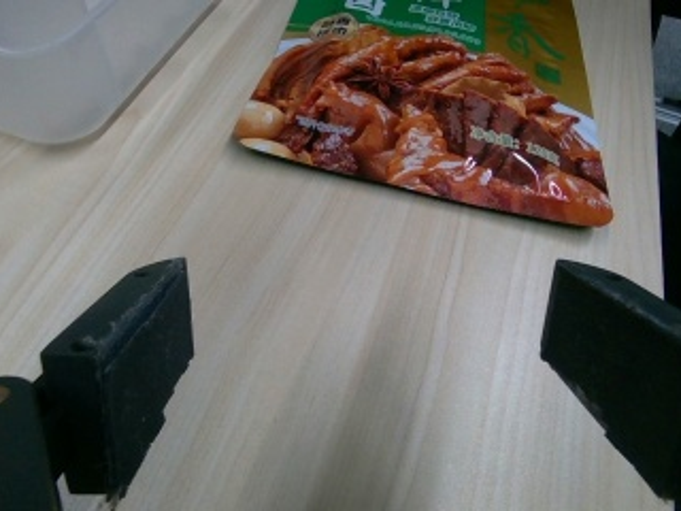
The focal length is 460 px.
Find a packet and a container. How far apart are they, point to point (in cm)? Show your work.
Packet: at (422, 96), depth ~ 20.8 cm
Container: at (30, 67), depth ~ 15.1 cm
Gap in the image plane ~ 14.1 cm
Depth gap = 20.8 - 15.1 = 5.7 cm
Total distance = sqrt(gap in the image plane**2 + depth gap**2) = sqrt(14.1**2 + 5.7**2) = 15.2 cm
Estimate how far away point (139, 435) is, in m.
0.073
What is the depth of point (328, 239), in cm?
18.1
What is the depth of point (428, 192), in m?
0.188
